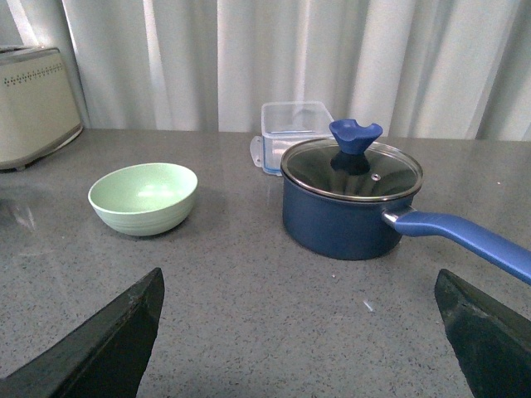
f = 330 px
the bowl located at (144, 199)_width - 12.4 cm.
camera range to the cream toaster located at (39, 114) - 61.9 cm.
